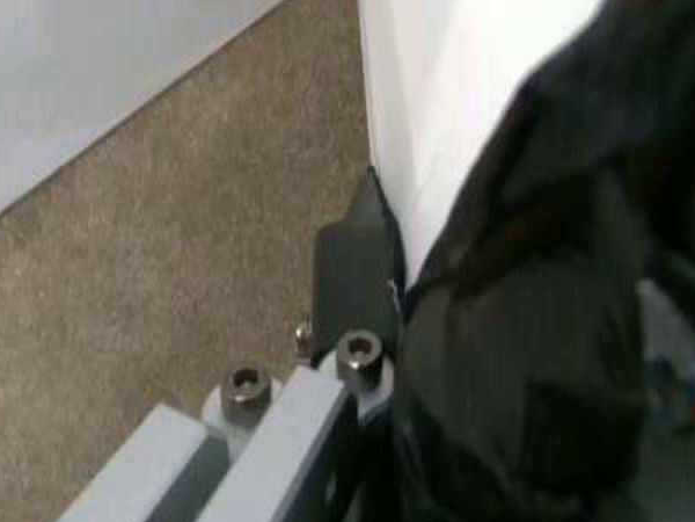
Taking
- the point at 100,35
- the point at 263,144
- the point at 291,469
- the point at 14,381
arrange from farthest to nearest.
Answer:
the point at 263,144
the point at 14,381
the point at 100,35
the point at 291,469

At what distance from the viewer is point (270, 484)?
7.5cm

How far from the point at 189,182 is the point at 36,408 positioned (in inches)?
4.83

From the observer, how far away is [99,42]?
0.782 ft

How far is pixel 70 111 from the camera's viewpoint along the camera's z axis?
0.265 meters

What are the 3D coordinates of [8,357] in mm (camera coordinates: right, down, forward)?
(-181, 39, 303)

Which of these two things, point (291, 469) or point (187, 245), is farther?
point (187, 245)

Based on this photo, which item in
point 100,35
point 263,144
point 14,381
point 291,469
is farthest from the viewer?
point 263,144

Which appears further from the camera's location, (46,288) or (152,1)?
(46,288)

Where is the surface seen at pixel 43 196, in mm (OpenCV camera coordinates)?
(-172, -27, 317)

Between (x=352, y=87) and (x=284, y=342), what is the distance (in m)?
0.131

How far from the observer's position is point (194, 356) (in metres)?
0.323

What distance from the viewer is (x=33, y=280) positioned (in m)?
0.311

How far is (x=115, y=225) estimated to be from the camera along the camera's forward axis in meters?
0.324

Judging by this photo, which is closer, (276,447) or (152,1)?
(276,447)

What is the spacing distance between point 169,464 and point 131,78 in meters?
0.240

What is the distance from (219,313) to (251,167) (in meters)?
0.069

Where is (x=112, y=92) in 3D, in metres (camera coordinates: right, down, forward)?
(-0.118, -0.064, 0.280)

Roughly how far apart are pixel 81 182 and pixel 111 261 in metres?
0.039

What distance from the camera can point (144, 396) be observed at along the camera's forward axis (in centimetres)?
31.4

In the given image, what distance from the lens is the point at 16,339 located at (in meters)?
0.305

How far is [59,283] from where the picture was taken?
31.3cm

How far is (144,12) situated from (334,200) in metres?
0.146
